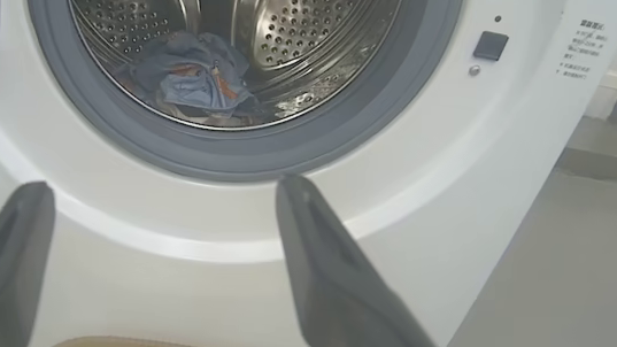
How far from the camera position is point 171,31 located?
2.228 feet

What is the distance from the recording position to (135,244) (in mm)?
474

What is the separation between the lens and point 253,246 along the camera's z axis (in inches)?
20.13

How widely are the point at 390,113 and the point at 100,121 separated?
231 mm

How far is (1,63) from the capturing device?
371mm

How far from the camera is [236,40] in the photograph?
2.354 ft

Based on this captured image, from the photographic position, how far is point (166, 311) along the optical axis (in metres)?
0.521

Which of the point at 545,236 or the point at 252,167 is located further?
the point at 545,236

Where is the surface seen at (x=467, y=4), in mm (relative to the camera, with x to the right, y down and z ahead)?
(116, -125, 430)

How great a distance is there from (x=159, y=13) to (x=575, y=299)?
2.598 feet

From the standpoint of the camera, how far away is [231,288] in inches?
20.44

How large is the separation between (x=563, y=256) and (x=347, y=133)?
764 mm

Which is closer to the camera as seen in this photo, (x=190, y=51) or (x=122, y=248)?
(x=122, y=248)

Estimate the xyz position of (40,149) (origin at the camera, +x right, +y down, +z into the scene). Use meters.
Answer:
(-0.213, -0.015, 0.418)

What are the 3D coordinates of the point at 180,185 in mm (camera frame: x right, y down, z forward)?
(-107, 12, 469)

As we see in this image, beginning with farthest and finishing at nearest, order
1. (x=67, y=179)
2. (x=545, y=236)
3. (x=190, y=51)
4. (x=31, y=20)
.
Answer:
(x=545, y=236)
(x=190, y=51)
(x=67, y=179)
(x=31, y=20)

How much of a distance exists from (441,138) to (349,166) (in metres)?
0.077

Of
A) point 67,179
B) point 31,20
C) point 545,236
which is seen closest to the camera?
point 31,20

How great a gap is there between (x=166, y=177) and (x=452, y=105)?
24.0 centimetres

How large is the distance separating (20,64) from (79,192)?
124 millimetres

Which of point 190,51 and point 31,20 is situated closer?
point 31,20

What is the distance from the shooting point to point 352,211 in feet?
1.681

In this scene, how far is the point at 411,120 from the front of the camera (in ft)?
1.565
